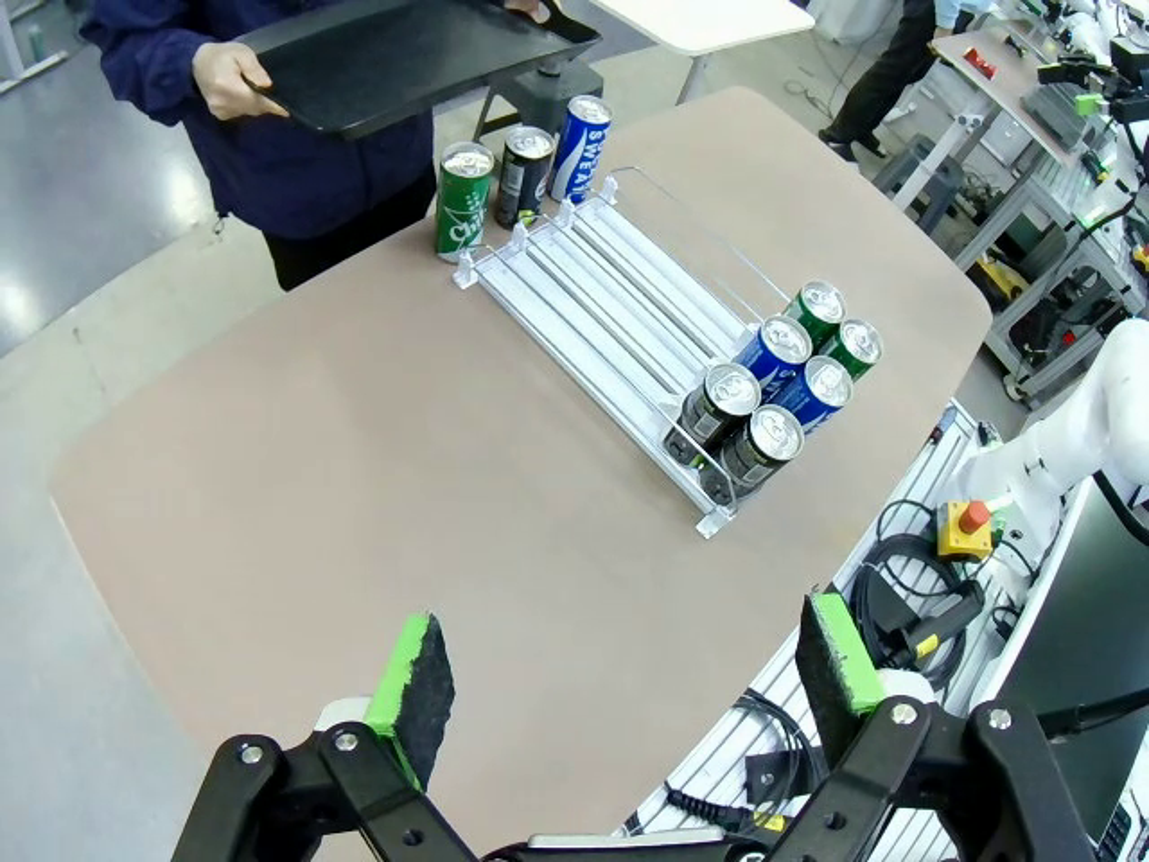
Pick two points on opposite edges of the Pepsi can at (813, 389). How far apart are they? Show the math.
Real size ≈ 4.5 cm
Edge pixels: (799, 376), (836, 411)
Apparent size = √((836 − 799)² + (411 − 376)²) = 51 px
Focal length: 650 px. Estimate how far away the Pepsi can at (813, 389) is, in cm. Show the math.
Depth = focal length × real size ÷ apparent size = 650 × 4.5 ÷ 51 = 57.4 cm
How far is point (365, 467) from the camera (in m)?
0.571
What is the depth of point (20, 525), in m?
1.192
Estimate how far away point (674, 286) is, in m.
0.741
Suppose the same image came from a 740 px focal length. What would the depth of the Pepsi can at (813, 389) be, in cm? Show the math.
Depth = focal length × real size ÷ apparent size = 740 × 4.5 ÷ 51 = 65.3 cm
